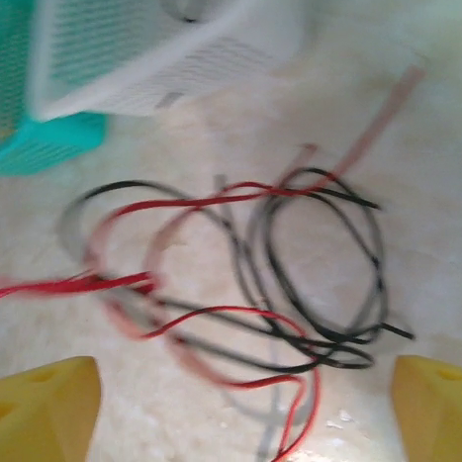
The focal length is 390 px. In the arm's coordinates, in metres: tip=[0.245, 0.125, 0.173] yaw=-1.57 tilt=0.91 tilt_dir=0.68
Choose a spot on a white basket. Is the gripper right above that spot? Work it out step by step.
White basket: at (117, 50)
Spot straight below the gripper: (425, 338)
Error right in the picture ≈ -0.259 m
Error up in the picture ≈ 0.277 m
Picture right, in the arm's axes = (cos(yaw), sin(yaw)) = (cos(-1.57), sin(-1.57)) = (0.001, -1.000)
Picture up, in the arm's axes = (-sin(yaw), cos(yaw)) = (1.000, 0.001)
Move = error right · picture right + error up · picture up = -0.259 · (0.001, -1.000) + 0.277 · (1.000, 0.001) = (0.277, 0.259) m
New position = tip + move = (0.245, 0.125) + (0.277, 0.259) = (0.522, 0.384) m
Length of the move = √(0.277² + 0.259²) = 0.379 m
Lined up (within 0.02 m)? 0.379 ≥ 0.02, so no
